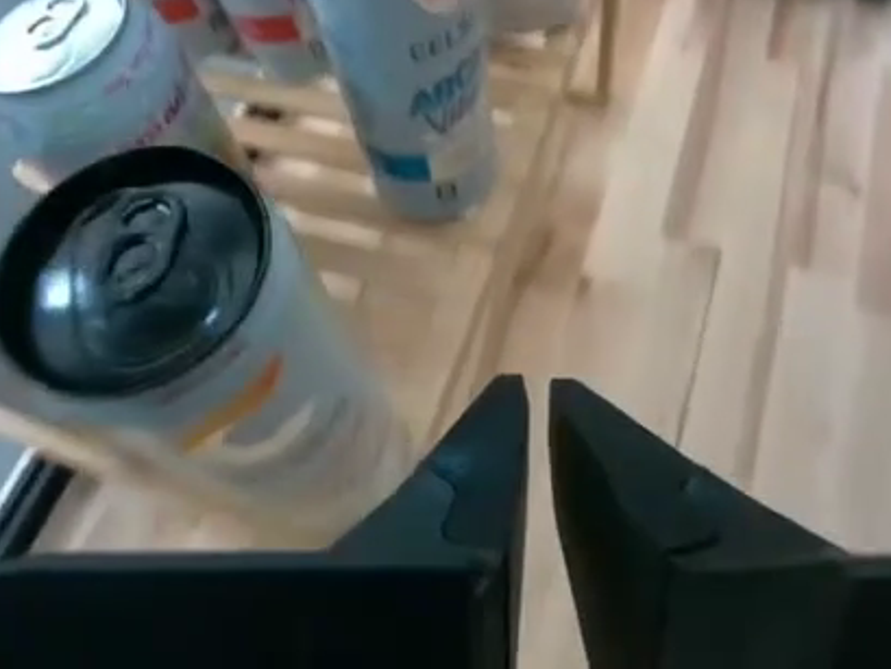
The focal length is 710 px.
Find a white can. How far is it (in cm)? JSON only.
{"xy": [70, 62], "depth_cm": 20.8}
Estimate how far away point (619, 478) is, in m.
0.071
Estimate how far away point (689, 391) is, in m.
0.437
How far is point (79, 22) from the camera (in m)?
0.217
